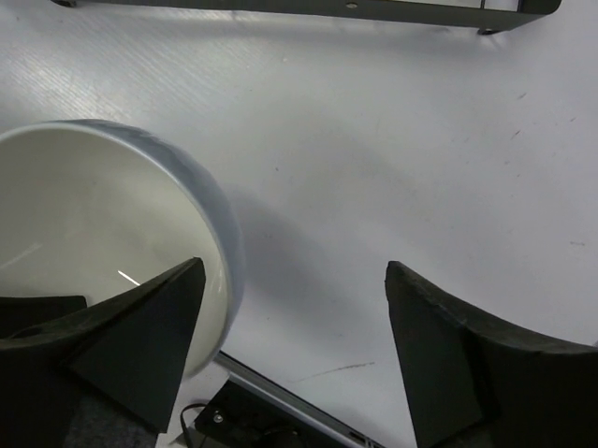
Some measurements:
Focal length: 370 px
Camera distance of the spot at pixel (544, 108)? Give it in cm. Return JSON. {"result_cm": 35.7}
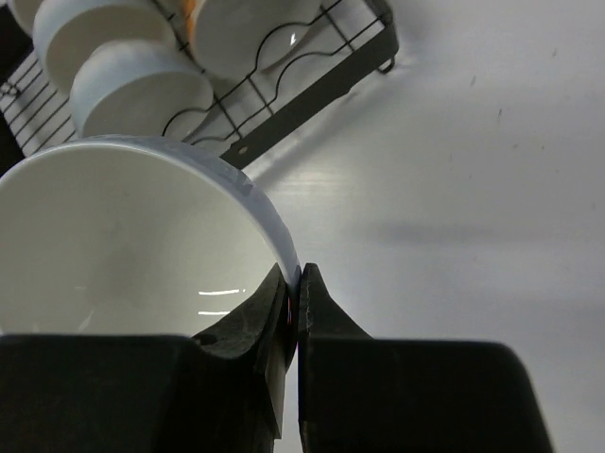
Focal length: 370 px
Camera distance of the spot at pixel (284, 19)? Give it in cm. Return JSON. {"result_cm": 30.8}
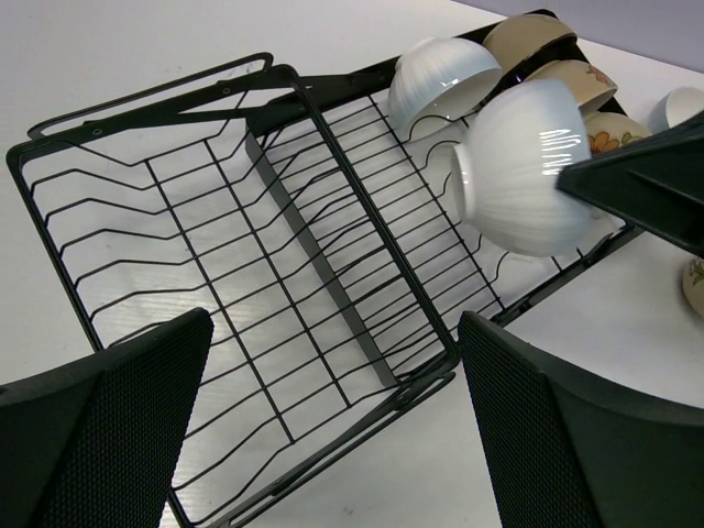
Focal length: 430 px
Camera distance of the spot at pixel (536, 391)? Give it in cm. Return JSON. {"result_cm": 8.7}
